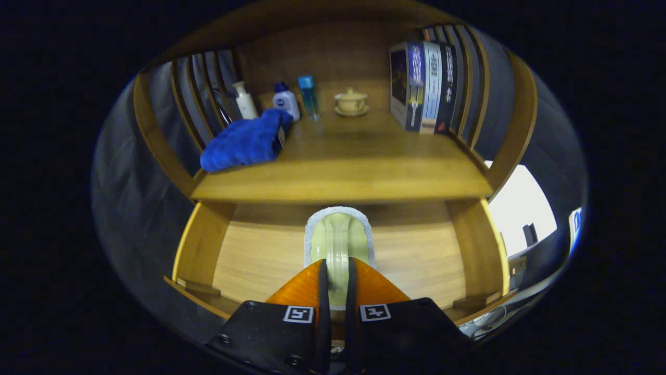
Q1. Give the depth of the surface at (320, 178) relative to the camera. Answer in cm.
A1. 23.3

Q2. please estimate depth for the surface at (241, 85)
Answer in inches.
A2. 13.1

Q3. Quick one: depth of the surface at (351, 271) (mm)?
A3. 110

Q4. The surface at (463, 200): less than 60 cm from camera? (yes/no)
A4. Yes

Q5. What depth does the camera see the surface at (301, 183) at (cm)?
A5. 23.1

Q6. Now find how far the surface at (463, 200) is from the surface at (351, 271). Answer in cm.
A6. 24.5

